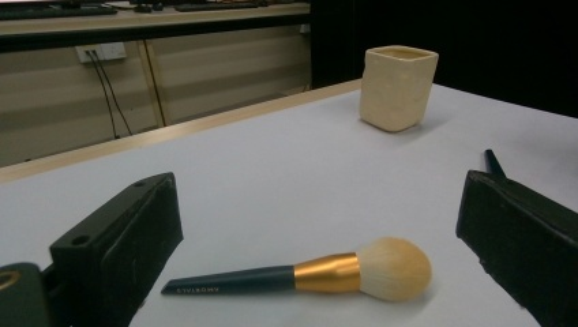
The range from the camera to the cream square cup at [397, 86] is 40.1 centimeters.
Measured from the camera, the closer of the spot at pixel [183, 247] and the spot at pixel [222, 90] is the spot at pixel [183, 247].
Measured from the camera, the farther of the spot at pixel [393, 168] and the spot at pixel [284, 19] is the spot at pixel [284, 19].
Between the spot at pixel [199, 64] and the spot at pixel [168, 293], the nearer to the camera turns out to be the spot at pixel [168, 293].
The spot at pixel [19, 120] appears at a camera distance of 114.0 centimeters.
A string stretched from the spot at pixel [183, 247] to the cream square cup at [397, 86] would measure 33.1 centimeters.
